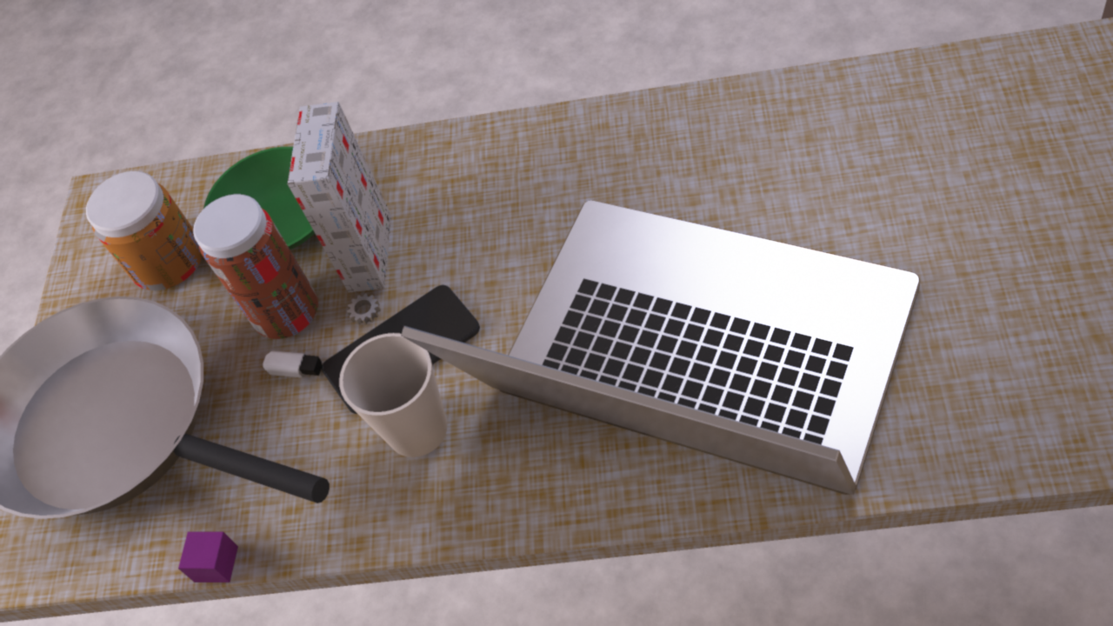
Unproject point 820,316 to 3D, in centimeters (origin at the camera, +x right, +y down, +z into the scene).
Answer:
(24.0, 0.3, 106.6)

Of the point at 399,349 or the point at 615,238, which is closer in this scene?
the point at 399,349

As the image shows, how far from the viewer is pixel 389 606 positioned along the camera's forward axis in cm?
176.1

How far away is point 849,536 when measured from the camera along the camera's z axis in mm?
1699

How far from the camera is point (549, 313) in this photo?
111.9 cm

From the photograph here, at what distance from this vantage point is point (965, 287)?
1.071 meters

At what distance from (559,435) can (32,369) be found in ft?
1.792

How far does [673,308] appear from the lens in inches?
43.18

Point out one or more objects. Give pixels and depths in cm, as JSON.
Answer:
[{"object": "block", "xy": [208, 557], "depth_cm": 101.2}, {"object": "pan", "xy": [110, 412], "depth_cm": 115.3}]

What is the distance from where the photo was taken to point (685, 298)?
1.102 meters

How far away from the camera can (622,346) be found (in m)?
1.083

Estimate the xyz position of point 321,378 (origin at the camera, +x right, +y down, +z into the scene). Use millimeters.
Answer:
(-228, 64, 1137)

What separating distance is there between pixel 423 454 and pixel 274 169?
0.398 meters

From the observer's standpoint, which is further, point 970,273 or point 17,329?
point 17,329

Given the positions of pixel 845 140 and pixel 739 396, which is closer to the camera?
pixel 739 396

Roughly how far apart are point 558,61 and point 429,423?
4.729 ft

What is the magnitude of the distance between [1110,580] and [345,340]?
1.114 m

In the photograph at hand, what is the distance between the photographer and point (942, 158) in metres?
1.155
